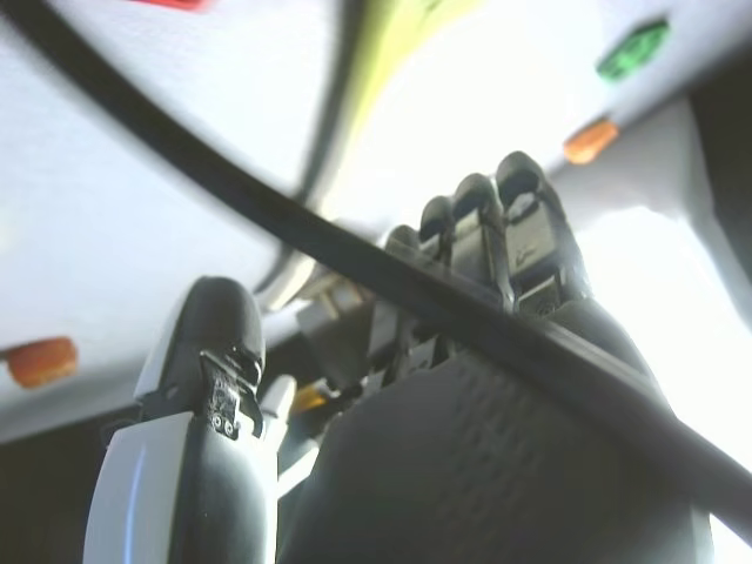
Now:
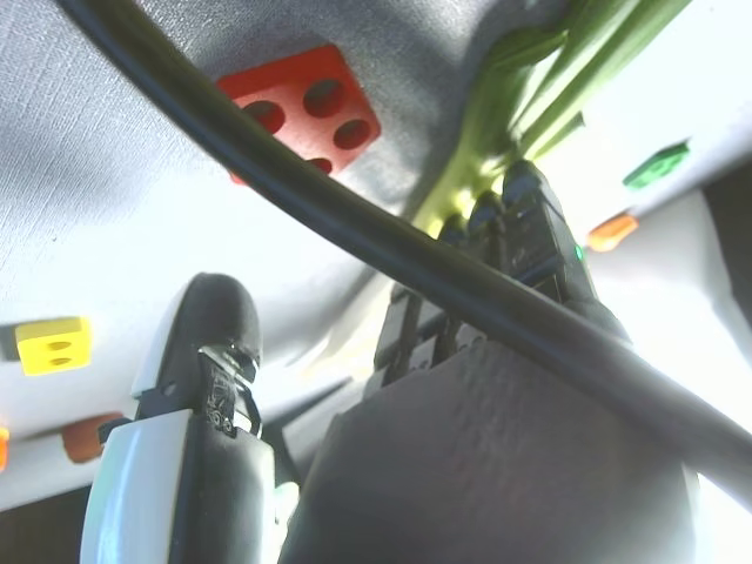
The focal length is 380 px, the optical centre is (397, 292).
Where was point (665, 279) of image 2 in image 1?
[647, 195]
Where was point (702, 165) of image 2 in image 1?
[686, 60]
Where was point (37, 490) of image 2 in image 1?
[15, 429]
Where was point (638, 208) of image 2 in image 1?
[619, 114]
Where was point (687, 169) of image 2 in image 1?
[670, 63]
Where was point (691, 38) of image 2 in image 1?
out of view
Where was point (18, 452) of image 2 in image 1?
out of view
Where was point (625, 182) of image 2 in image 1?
[597, 67]
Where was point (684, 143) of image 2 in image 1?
[663, 17]
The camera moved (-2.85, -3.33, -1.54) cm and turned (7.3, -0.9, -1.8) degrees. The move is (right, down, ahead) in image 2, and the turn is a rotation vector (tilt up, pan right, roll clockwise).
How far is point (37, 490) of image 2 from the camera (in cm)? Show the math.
Match in image 1: (15, 429)
Lens distortion: too large to triangulate
Depth ≈ 47.6 cm
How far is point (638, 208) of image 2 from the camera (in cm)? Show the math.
Match in image 1: (619, 114)
Lens distortion: small
Without the rotation = (619, 114) rotated by (-7.3, 0.9, 1.8) degrees = (621, 175)
Shift in y = 175 − 208 = -33 px
Pixels from centre = 175 − 292 = -117 px
Depth = (focal length × move down − pixels from centre × move ahead) ÷ shift = (380 × (-3.33) − (-117) × (-1.54)) ÷ (-33) = (-1265.4 − 180.18) ÷ (-33) = -1445.58 ÷ (-33) = 43.8 cm
